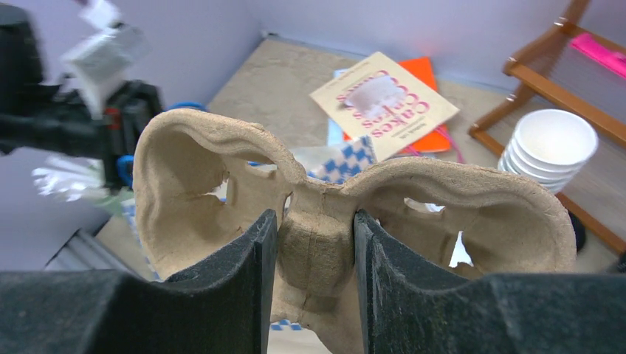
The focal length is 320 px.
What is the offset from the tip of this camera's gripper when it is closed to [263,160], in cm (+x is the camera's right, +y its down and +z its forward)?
(-2.5, -2.6, 0.4)

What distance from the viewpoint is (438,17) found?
65.2 cm

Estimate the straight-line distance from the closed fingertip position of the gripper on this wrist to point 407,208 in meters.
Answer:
0.054

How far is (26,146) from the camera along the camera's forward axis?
0.296m

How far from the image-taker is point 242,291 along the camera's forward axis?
2.89 inches

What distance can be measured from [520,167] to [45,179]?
2.404ft

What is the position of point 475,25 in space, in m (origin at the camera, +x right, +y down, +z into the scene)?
(0.309, -0.310, 0.626)

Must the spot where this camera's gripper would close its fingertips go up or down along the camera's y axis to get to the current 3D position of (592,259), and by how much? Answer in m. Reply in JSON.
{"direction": "down", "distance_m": 0.106}

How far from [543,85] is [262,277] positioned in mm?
553

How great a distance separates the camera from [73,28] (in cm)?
59.9

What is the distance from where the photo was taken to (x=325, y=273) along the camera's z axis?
0.146 meters

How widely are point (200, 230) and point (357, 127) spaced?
1.730ft

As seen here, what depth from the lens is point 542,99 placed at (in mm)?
640

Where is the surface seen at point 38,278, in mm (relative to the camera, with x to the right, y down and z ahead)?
(-30, 10, 33)

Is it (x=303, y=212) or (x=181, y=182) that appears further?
(x=181, y=182)

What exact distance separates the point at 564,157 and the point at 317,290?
15.48 inches

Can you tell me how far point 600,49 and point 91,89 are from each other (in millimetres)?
663

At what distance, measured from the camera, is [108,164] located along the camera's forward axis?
0.976 ft

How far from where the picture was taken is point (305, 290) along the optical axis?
15.3 cm

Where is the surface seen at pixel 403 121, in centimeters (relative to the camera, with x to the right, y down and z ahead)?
(17.4, -12.6, 66.2)

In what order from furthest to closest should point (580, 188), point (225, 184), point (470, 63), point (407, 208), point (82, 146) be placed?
1. point (470, 63)
2. point (580, 188)
3. point (82, 146)
4. point (225, 184)
5. point (407, 208)

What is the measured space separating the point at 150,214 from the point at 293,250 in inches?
3.47

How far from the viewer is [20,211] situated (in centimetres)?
63.6

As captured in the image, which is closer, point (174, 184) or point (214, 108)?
point (174, 184)

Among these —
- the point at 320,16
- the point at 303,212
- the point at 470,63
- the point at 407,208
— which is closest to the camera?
the point at 303,212

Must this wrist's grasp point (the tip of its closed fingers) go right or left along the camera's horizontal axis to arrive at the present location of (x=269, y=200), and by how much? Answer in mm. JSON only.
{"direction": "left", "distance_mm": 28}

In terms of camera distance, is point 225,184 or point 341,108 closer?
point 225,184
